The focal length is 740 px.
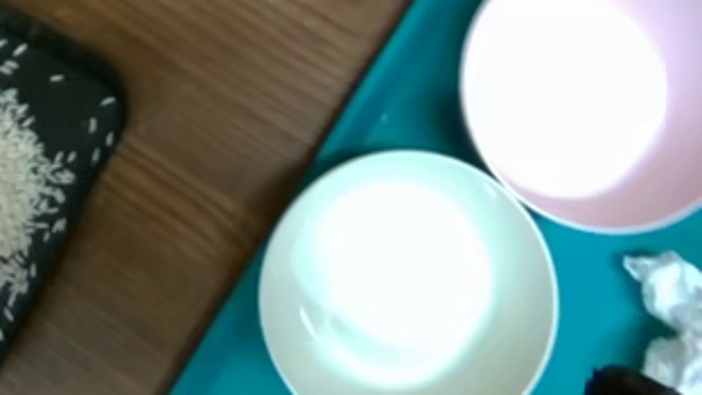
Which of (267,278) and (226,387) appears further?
(226,387)

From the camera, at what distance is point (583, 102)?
35.1cm

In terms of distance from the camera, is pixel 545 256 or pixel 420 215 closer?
pixel 545 256

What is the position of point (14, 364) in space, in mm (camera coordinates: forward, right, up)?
(333, -158, -79)

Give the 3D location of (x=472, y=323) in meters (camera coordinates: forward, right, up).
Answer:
(0.345, 0.053, -0.056)

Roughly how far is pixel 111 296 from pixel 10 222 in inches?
2.32

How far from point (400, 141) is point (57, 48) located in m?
0.168

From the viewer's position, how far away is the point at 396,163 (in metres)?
0.315

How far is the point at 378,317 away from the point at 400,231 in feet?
0.133

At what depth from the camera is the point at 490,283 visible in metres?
0.341

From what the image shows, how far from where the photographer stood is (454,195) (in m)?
0.330

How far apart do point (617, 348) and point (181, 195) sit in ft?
0.699

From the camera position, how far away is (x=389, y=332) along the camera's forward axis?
344 millimetres

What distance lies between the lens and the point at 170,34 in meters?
0.338

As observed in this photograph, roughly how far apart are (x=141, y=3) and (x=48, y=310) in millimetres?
153

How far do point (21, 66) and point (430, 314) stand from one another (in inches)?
8.75

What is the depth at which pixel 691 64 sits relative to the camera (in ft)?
1.112

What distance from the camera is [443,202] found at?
0.334 meters

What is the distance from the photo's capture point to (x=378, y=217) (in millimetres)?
334

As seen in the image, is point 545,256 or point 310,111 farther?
point 310,111

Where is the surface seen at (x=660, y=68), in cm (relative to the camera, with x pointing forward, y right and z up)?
(35.1, 13.7, 5.9)
